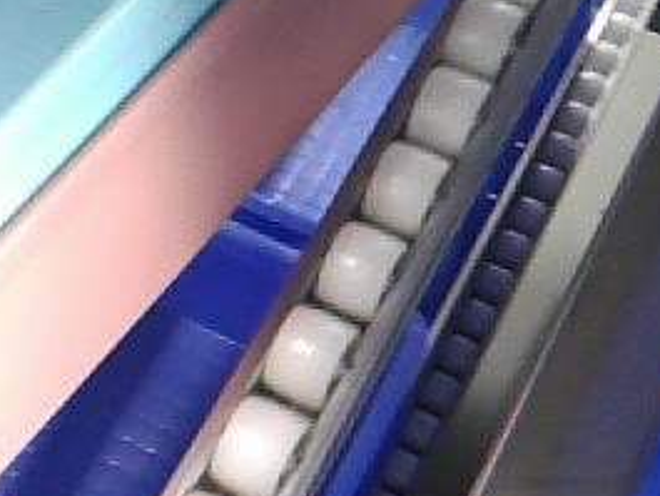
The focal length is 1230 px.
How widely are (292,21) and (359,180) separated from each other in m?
0.09

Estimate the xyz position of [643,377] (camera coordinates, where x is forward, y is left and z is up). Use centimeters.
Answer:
(36.2, -8.9, -3.7)

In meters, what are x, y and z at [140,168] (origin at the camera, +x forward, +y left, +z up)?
(0.327, 0.051, 0.021)

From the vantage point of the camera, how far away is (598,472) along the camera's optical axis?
13.76 inches

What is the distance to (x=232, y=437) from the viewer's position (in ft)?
1.26

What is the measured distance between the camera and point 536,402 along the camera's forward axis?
0.36 metres

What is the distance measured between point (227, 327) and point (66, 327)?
0.61 m

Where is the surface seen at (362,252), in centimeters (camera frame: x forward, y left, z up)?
(41.1, -1.1, -0.2)

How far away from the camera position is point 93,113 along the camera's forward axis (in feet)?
0.97

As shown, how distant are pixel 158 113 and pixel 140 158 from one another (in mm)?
14

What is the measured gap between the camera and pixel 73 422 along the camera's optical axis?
3.109ft

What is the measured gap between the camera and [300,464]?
15.25 inches

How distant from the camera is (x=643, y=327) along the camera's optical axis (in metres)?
0.37

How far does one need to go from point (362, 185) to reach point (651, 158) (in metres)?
0.10

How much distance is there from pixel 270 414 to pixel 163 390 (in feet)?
1.95

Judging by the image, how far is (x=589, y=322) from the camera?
0.37 meters

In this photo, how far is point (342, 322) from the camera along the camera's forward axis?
0.40 meters
